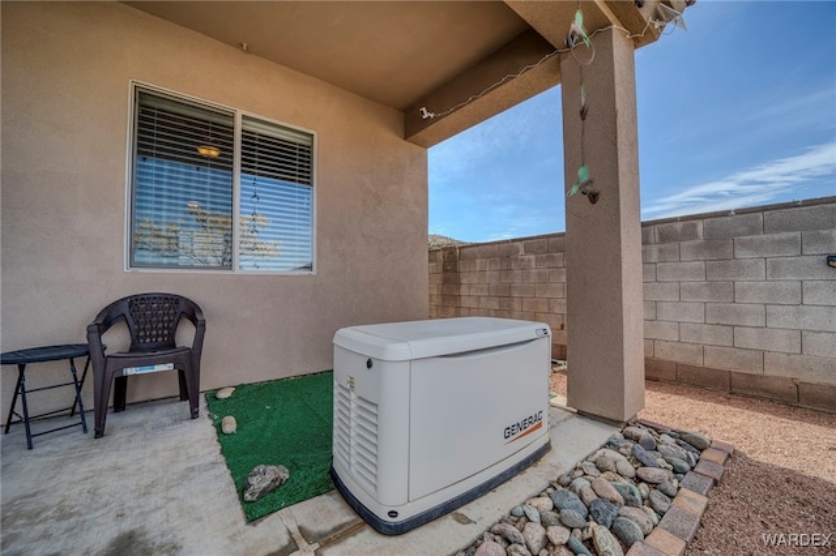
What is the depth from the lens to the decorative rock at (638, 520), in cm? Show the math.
Edges: (622, 507), (651, 530)
Physical span across the line of sight ~ 15.3 cm
Apparent span = sqrt((651 - 622)**2 + (530 - 507)**2) = 37 px
Focal length ~ 310 px
Depth = focal length * physical span / apparent span = 310 * 15.3 / 37 = 128.2 cm
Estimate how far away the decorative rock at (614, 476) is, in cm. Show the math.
Edges: (602, 473), (629, 482)
Physical span across the line of sight ~ 14.2 cm
Apparent span = sqrt((629 - 602)**2 + (482 - 473)**2) = 28 px
Depth = focal length * physical span / apparent span = 310 * 14.2 / 28 = 157.2 cm
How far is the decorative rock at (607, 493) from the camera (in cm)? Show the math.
Edges: (591, 479), (623, 504)
Physical span across the line of sight ~ 18.1 cm
Apparent span = sqrt((623 - 591)**2 + (504 - 479)**2) = 41 px
Depth = focal length * physical span / apparent span = 310 * 18.1 / 41 = 136.9 cm
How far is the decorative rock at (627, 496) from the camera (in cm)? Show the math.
Edges: (612, 483), (642, 504)
Physical span across the line of sight ~ 16.3 cm
Apparent span = sqrt((642 - 612)**2 + (504 - 483)**2) = 37 px
Depth = focal length * physical span / apparent span = 310 * 16.3 / 37 = 136.6 cm
